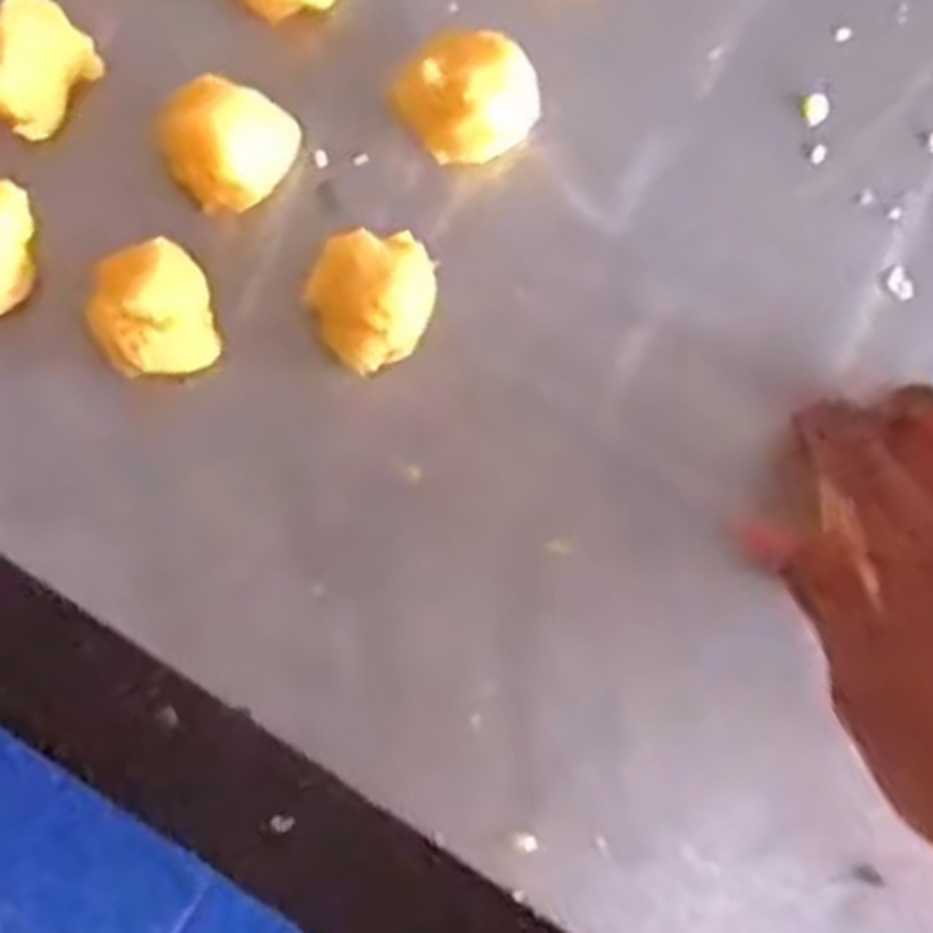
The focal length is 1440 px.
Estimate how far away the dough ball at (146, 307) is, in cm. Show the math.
Endpoints: (155, 236), (155, 376)
Real span: about 3.6 cm
Span in pixels = 376 - 236 = 140 px
Depth = focal length * real span / span in pixels = 1440 * 3.6 / 140 = 37.0 cm
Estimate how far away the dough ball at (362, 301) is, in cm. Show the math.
Endpoints: (365, 228), (365, 375)
Real span: about 3.8 cm
Span in pixels = 375 - 228 = 147 px
Depth = focal length * real span / span in pixels = 1440 * 3.8 / 147 = 37.2 cm
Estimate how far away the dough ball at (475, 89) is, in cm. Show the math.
Endpoints: (389, 95), (541, 95)
Real span: about 4.1 cm
Span in pixels = 541 - 389 = 152 px
Depth = focal length * real span / span in pixels = 1440 * 4.1 / 152 = 38.8 cm
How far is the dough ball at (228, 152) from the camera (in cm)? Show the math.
Endpoints: (175, 91), (276, 189)
Real span: about 3.7 cm
Span in pixels = sqrt((276 - 175)^2 + (189 - 91)^2) = 141 px
Depth = focal length * real span / span in pixels = 1440 * 3.7 / 141 = 37.8 cm
